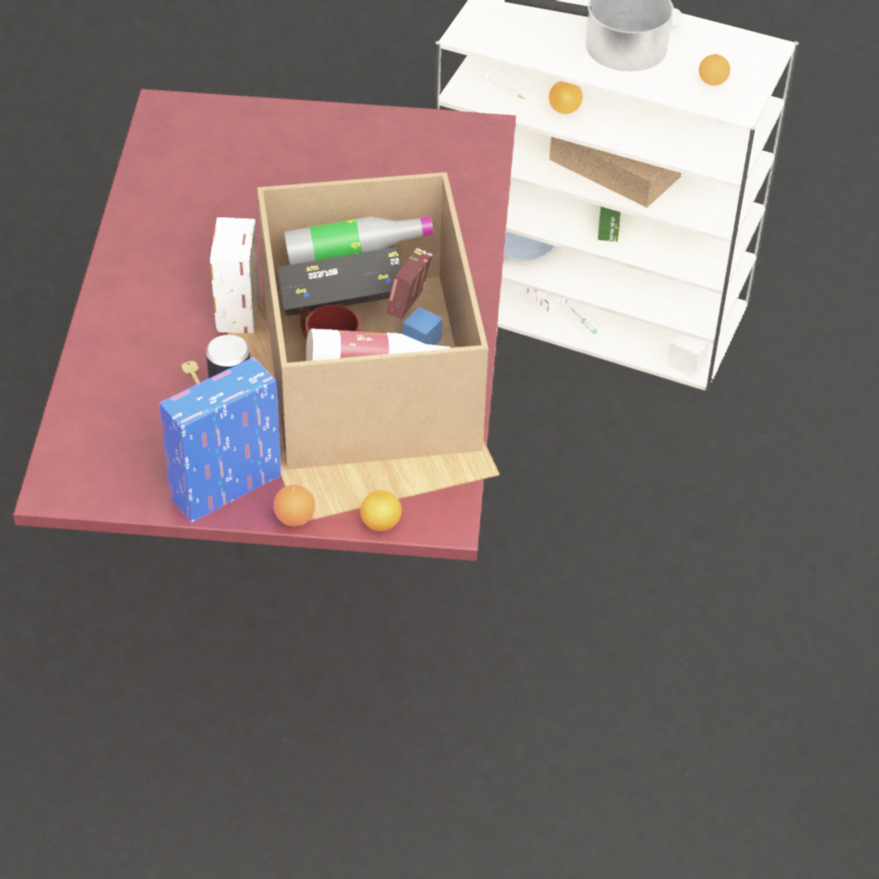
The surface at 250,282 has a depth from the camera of 3.1 m.
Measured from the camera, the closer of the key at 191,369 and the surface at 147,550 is the key at 191,369.
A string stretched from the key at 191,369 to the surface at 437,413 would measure 0.4 m.
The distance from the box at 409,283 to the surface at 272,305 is 0.2 m.
